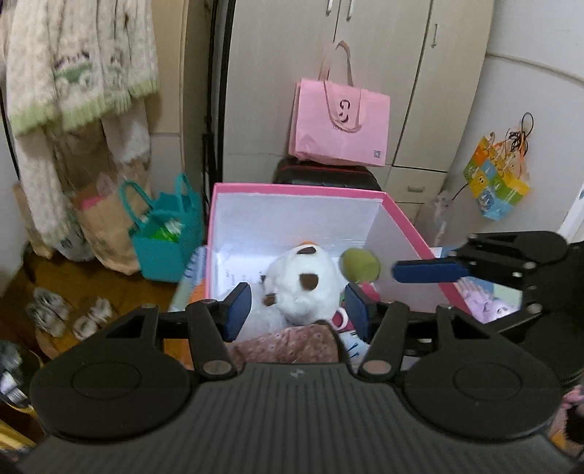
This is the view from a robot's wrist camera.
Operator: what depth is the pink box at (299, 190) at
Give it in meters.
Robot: 0.297 meters
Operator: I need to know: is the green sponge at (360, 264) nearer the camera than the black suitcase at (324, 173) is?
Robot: yes
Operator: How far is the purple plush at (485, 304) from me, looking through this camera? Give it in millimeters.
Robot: 293 millimeters
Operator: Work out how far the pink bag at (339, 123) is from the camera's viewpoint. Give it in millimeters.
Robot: 820 millimeters
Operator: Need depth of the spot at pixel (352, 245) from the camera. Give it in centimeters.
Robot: 36.3 centimeters
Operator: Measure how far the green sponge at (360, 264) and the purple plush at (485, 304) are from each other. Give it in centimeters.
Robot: 19.2 centimeters
